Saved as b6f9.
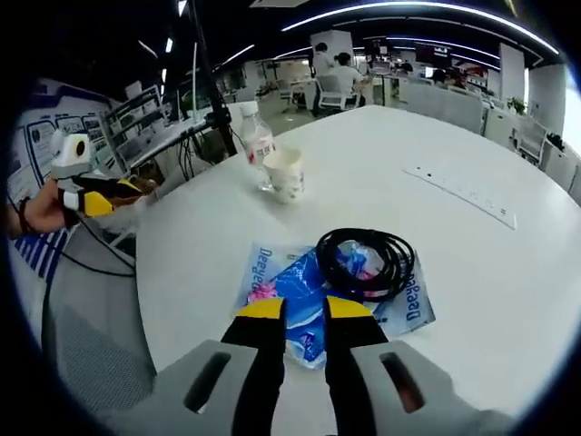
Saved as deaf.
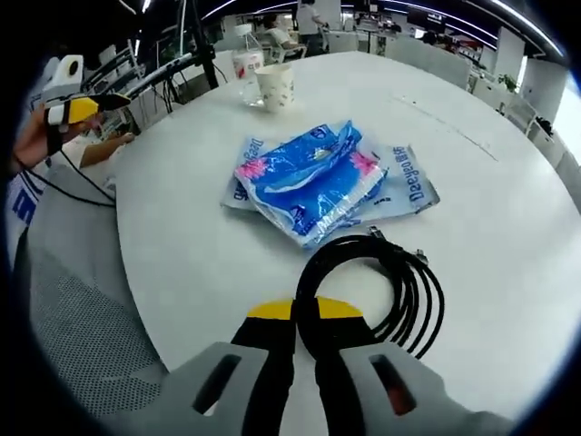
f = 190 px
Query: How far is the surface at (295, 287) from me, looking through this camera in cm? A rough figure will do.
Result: 15 centimeters.
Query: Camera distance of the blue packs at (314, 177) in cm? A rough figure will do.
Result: 16 centimeters.
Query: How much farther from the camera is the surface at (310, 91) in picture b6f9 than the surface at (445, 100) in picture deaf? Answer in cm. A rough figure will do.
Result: 331 centimeters.
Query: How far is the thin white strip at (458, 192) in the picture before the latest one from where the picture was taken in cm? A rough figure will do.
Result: 29 centimeters.
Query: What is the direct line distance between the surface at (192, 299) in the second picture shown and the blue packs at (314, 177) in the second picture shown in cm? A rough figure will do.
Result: 16 centimeters.
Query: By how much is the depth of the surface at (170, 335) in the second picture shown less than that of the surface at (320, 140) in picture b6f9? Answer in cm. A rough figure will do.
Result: 43 centimeters.
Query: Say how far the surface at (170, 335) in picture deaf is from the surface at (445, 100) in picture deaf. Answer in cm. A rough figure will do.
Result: 74 centimeters.
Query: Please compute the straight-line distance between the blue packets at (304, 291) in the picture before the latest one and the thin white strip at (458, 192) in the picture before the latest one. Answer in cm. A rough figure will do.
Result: 35 centimeters.
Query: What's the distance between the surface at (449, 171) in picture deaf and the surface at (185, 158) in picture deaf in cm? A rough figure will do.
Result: 40 centimeters.
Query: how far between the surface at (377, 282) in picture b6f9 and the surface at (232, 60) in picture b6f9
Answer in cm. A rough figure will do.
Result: 575 centimeters.
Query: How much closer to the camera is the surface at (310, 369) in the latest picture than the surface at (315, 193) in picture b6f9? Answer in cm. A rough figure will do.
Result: 24 centimeters.
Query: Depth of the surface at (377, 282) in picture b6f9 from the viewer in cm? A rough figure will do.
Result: 17 centimeters.
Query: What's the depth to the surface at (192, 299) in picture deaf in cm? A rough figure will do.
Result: 14 centimeters.
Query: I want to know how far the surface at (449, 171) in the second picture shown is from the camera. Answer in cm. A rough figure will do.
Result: 20 centimeters.
